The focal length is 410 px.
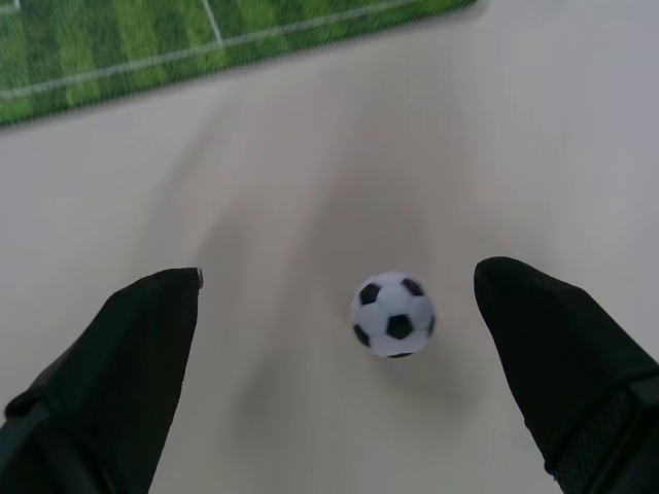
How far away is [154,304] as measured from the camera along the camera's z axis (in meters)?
0.07

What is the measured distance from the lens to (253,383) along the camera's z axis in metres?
0.10

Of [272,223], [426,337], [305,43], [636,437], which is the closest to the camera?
[636,437]

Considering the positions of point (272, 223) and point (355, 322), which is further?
point (272, 223)

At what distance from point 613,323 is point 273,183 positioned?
10.3 centimetres

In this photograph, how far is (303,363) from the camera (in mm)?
109

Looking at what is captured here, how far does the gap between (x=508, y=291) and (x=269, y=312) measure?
64mm

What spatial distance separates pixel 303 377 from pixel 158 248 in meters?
0.06

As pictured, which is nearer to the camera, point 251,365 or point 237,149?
point 251,365

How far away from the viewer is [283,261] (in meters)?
0.12

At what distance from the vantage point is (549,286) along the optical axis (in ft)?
0.24

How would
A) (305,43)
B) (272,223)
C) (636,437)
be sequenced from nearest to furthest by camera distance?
(636,437) → (272,223) → (305,43)

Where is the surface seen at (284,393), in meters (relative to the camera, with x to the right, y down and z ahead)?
(-0.010, 0.038, 0.104)

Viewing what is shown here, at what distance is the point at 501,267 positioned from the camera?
0.09 metres

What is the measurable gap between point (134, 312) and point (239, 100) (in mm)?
106

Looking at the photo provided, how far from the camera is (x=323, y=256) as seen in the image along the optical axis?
0.13 metres

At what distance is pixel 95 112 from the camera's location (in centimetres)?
15.1

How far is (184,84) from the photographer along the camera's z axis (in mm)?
156

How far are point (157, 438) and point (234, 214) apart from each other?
0.247 ft

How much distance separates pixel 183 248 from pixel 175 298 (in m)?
0.05

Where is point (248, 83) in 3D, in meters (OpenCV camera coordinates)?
(-0.029, -0.062, 0.155)

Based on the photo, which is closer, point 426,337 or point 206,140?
point 426,337

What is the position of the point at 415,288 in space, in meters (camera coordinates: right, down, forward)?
(0.023, 0.011, 0.101)
